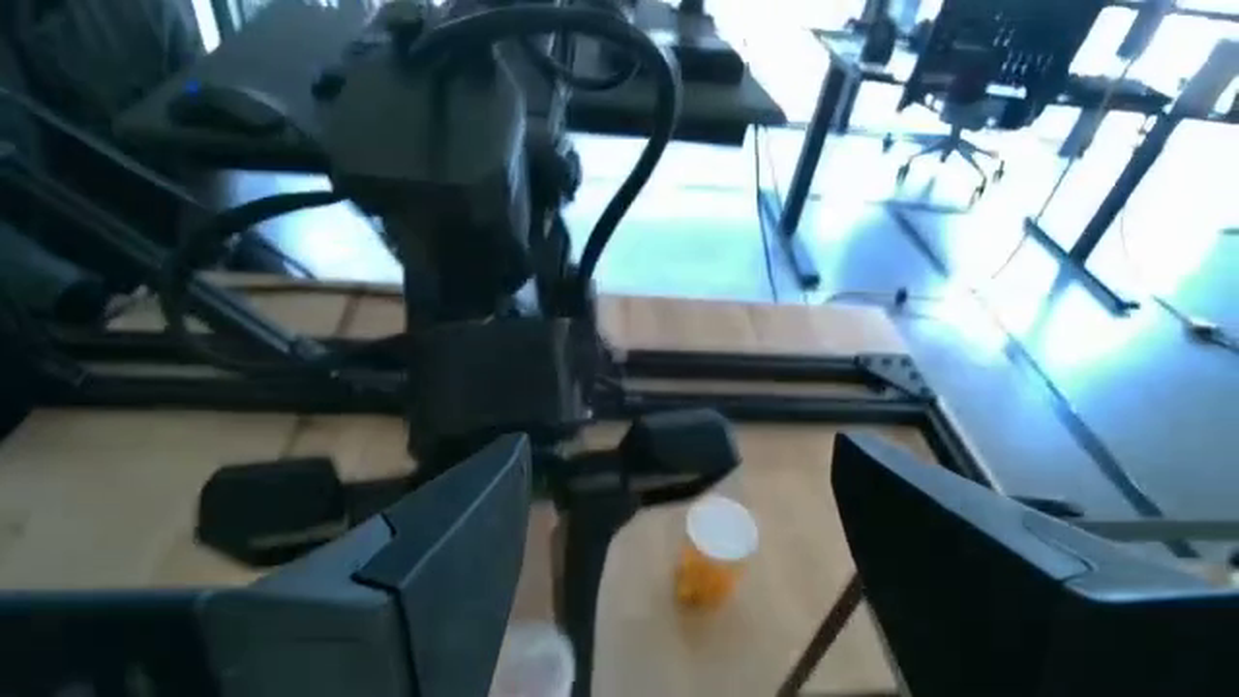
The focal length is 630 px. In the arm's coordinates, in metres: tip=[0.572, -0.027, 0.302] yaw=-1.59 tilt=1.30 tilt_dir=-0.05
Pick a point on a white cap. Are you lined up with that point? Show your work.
White cap: at (721, 519)
Going straight down, the gripper lands: below the image
Offset right in the image ≈ 0.076 m
Offset up in the image ≈ 0.177 m
Image right, in the arm's axes = (cos(yaw), sin(yaw)) = (cos(-1.59), sin(-1.59)) = (-0.019, -1.000)
Image up, in the arm's axes = (-sin(yaw), cos(yaw)) = (1.000, -0.019)
Move = offset right × image right + offset up × image up = 0.076 × (-0.019, -1.000) + 0.177 × (1.000, -0.019) = (0.176, -0.079) m
Target = tip + move = (0.572, -0.027) + (0.176, -0.079) = (0.748, -0.106) m
Length of the move = √(0.176² + (-0.079)²) = 0.193 m
Lined up (within 0.02 m)? 0.193 ≥ 0.02, so no
